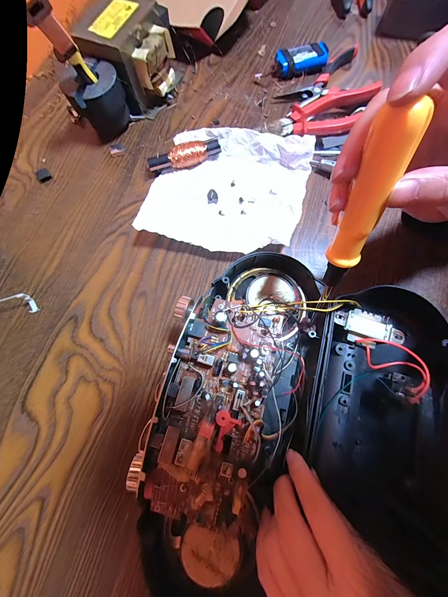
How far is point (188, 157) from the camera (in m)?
0.299
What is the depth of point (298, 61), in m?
0.343
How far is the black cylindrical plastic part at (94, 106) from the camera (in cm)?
31.1
